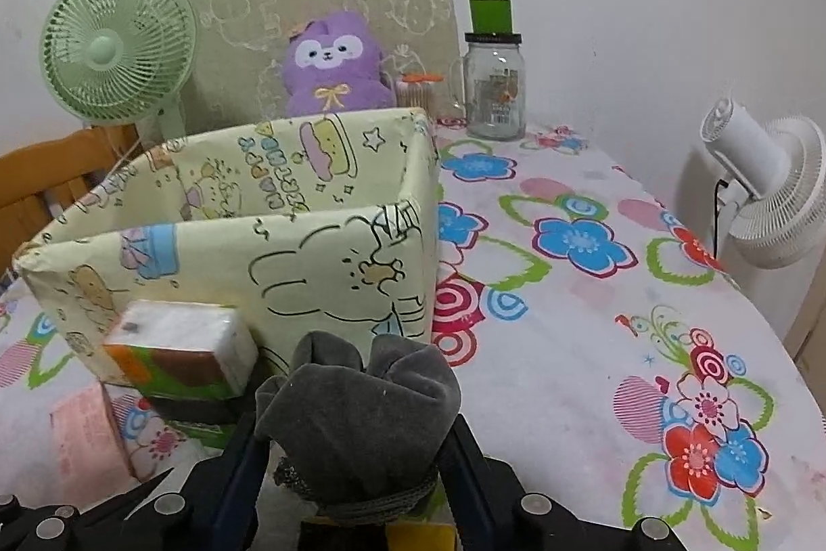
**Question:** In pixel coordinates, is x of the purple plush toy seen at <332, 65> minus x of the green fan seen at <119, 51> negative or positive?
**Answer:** Positive

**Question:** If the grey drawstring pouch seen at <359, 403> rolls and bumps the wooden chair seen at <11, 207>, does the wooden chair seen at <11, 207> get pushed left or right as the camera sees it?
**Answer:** Left

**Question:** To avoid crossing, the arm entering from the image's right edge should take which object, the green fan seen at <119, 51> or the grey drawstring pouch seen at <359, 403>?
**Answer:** The grey drawstring pouch

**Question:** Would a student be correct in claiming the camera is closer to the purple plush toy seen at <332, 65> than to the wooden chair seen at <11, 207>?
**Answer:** Yes

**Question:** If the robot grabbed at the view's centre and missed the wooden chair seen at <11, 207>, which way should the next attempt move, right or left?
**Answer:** Left

